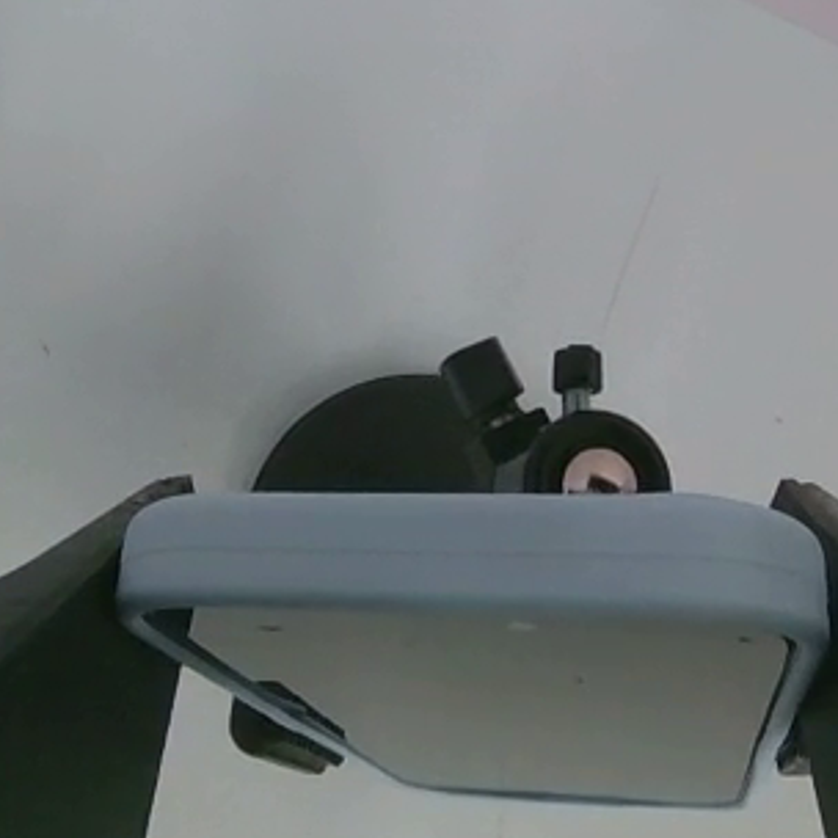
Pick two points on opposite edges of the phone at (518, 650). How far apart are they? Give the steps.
Actual span ≈ 7.0 cm
Opposite edges: (161, 650), (822, 650)
Apparent span = 822 - 161 = 661 px
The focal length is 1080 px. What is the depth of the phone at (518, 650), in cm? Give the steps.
Depth = focal length × actual span / apparent span = 1080 × 7.0 / 661 = 11.4 cm
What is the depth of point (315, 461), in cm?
33.3
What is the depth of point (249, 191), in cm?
36.3
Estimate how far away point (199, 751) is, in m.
0.314
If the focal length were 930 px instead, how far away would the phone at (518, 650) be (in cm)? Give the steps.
Depth = focal length × actual span / apparent span = 930 × 7.0 / 661 = 9.8 cm
